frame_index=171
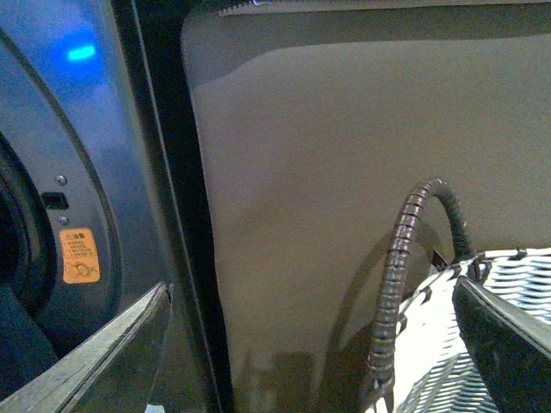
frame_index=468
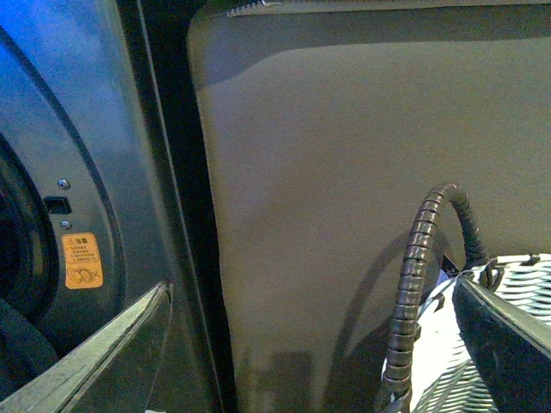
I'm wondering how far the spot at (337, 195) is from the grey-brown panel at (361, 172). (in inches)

Roughly 1 inch

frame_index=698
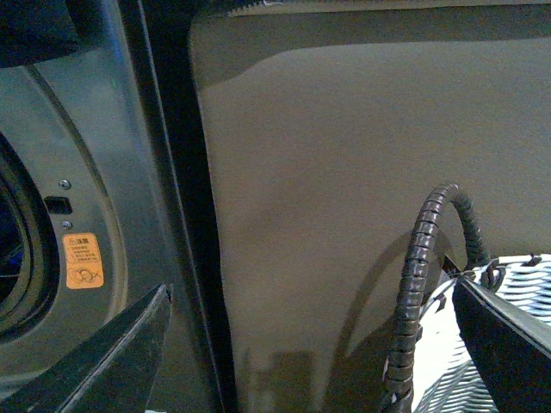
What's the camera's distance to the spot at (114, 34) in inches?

Roughly 8 inches

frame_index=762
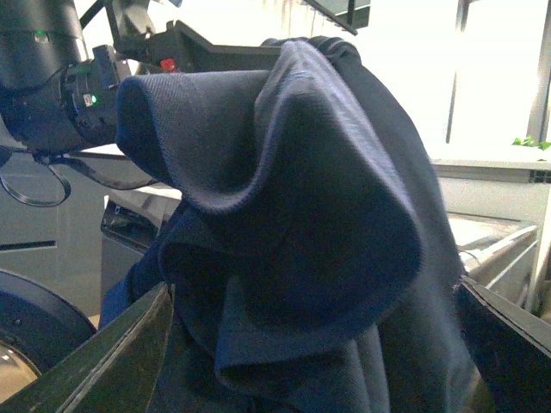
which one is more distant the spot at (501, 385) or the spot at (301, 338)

The spot at (301, 338)

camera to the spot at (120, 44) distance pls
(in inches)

Roughly 7 inches

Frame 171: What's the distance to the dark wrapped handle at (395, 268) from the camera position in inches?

Roughly 6 inches

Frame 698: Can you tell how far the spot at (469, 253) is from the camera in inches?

Roughly 10 inches

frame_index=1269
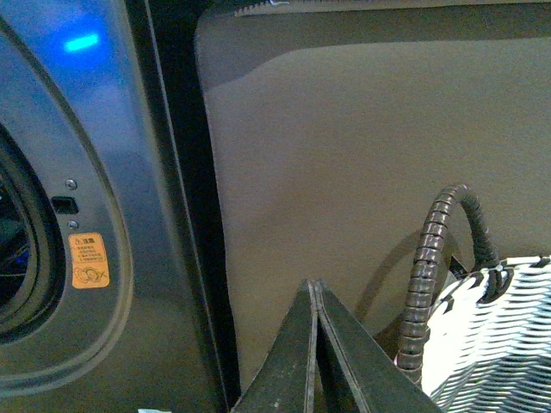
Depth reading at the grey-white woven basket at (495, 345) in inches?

Roughly 12 inches

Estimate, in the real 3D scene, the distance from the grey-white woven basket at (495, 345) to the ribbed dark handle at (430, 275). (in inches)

Roughly 8 inches

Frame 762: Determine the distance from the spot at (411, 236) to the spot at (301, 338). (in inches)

Roughly 2 inches

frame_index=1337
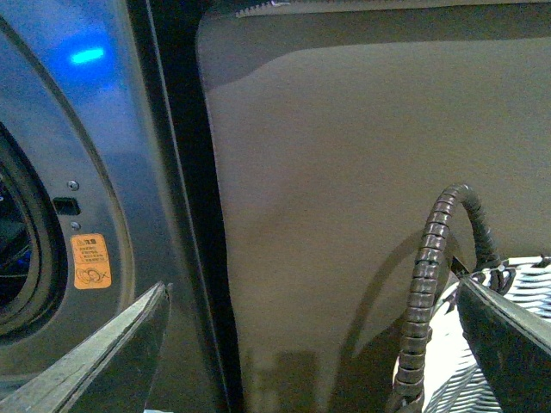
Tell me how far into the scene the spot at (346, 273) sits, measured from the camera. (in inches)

Roughly 12 inches

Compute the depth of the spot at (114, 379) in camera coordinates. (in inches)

Roughly 3 inches

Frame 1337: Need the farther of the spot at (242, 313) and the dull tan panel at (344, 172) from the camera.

The spot at (242, 313)

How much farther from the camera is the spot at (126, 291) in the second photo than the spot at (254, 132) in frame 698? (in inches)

3 inches

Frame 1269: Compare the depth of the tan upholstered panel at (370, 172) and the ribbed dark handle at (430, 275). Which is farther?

The tan upholstered panel

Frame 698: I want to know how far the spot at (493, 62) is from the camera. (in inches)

Roughly 8 inches

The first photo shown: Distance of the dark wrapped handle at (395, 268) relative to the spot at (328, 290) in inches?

Roughly 6 inches

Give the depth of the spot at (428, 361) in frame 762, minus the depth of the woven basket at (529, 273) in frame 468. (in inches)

-3 inches

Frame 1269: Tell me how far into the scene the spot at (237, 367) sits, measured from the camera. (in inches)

Roughly 15 inches

